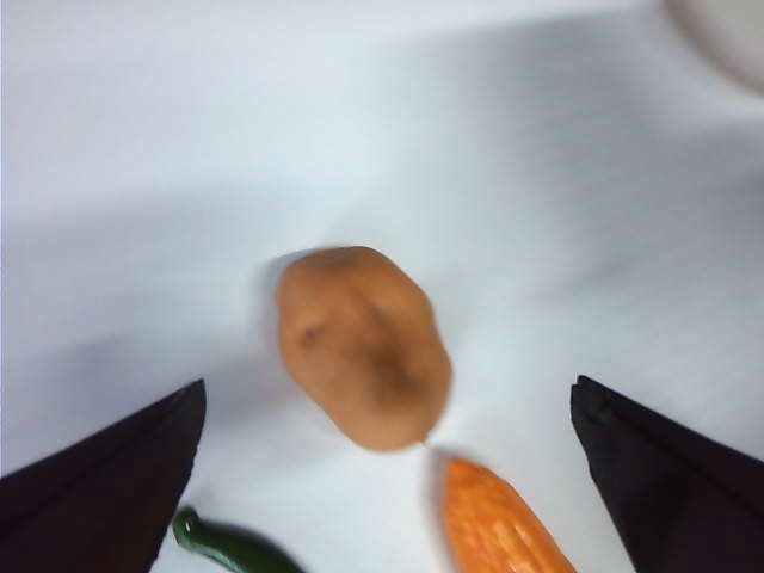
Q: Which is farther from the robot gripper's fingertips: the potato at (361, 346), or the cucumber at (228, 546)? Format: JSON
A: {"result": "cucumber"}
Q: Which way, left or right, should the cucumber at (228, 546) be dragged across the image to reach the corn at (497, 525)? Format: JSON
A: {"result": "right"}
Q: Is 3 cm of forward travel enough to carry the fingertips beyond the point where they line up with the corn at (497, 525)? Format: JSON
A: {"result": false}
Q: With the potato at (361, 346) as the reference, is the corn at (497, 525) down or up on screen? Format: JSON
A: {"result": "down"}
